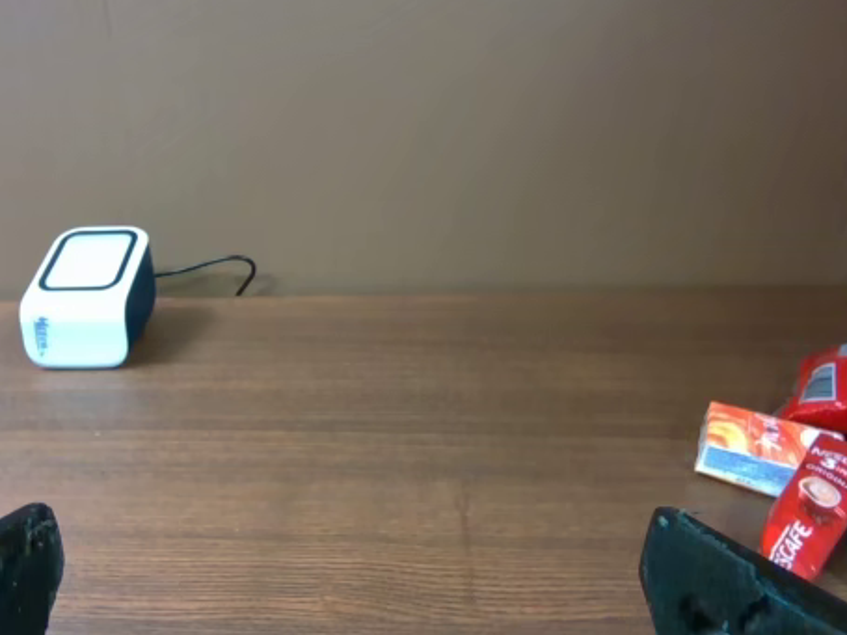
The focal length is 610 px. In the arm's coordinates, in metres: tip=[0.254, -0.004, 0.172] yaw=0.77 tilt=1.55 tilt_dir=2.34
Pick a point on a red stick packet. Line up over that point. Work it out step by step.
Red stick packet: pixel (816, 501)
Going straight down, the gripper lands: below the picture
Gap right in the picture ≈ 0.241 m
Gap up in the picture ≈ 0.171 m
Picture right, in the arm's axes = (cos(yaw), sin(yaw)) = (cos(0.77), sin(0.77)) = (0.718, 0.696)
Picture up, in the arm's axes = (-sin(yaw), cos(yaw)) = (-0.696, 0.718)
Move = gap right · picture right + gap up · picture up = 0.241 · (0.718, 0.696) + 0.171 · (-0.696, 0.718) = (0.054, 0.291) m
New position = tip + move = (0.254, -0.004) + (0.054, 0.291) = (0.308, 0.287) m
Length of the move = √(0.054² + 0.291²) = 0.296 m
Already lined up (within 0.02 m)? 0.296 ≥ 0.02, so no
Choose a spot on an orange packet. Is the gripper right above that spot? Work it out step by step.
Orange packet: pixel (760, 444)
Going straight down, the gripper lands: below the picture
Gap right in the picture ≈ 0.242 m
Gap up in the picture ≈ 0.221 m
Picture right, in the arm's axes = (cos(yaw), sin(yaw)) = (cos(0.77), sin(0.77)) = (0.718, 0.696)
Picture up, in the arm's axes = (-sin(yaw), cos(yaw)) = (-0.696, 0.718)
Move = gap right · picture right + gap up · picture up = 0.242 · (0.718, 0.696) + 0.221 · (-0.696, 0.718) = (0.020, 0.327) m
New position = tip + move = (0.254, -0.004) + (0.020, 0.327) = (0.274, 0.323) m
Length of the move = √(0.020² + 0.327²) = 0.328 m
Lined up (within 0.02 m)? 0.328 ≥ 0.02, so no
